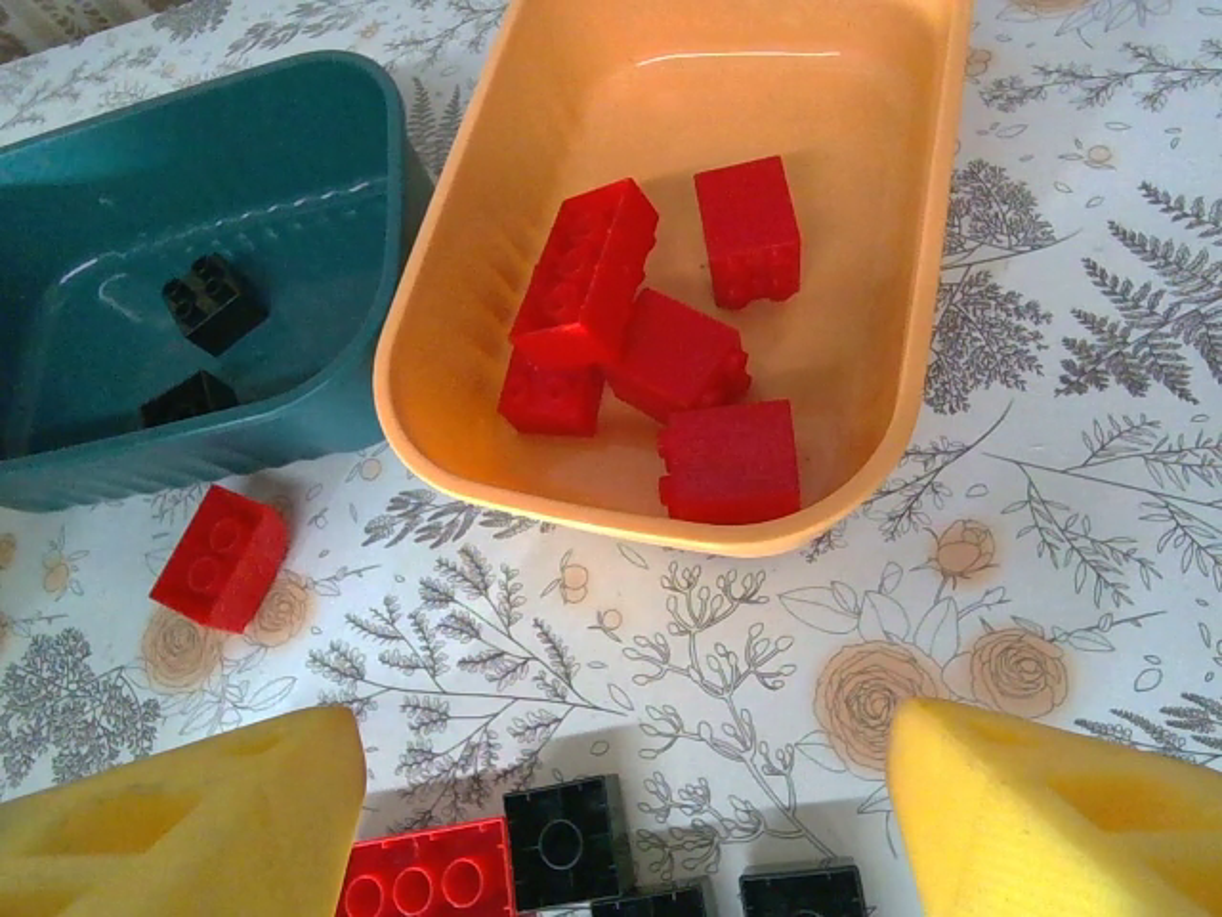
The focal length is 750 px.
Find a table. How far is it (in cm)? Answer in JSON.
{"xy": [1108, 383], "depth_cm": 24.5}
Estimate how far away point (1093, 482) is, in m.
0.235
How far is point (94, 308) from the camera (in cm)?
36.8
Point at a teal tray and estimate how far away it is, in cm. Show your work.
Position in the image: (308, 172)
Edges: (204, 85), (204, 480)
Apparent size = 480 − 85 = 395 px
Real size ≈ 16.5 cm
Distance from the camera = focal length × real size / apparent size = 750 × 16.5 / 395 = 31.3 cm
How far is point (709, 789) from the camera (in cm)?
23.0
